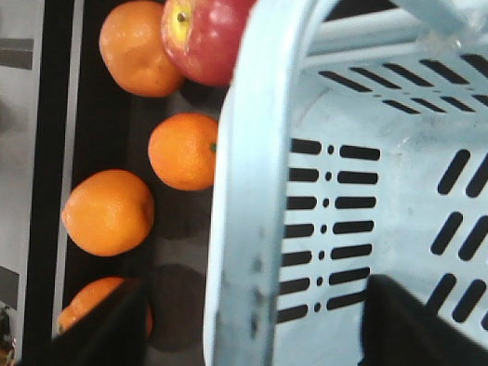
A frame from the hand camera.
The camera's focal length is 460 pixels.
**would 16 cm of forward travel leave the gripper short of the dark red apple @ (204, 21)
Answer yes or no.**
Yes.

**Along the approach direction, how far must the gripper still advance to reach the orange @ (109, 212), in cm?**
Approximately 32.5 cm.

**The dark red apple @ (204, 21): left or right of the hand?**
Left, no doubt.

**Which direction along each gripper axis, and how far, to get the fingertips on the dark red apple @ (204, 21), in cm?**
It's 3.5 cm left, 6.5 cm up and 27.0 cm forward.

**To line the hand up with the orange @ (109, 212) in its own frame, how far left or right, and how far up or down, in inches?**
To line the gripper up with the orange @ (109, 212) in its own frame, it should move 5.6 in left and 4.5 in down.

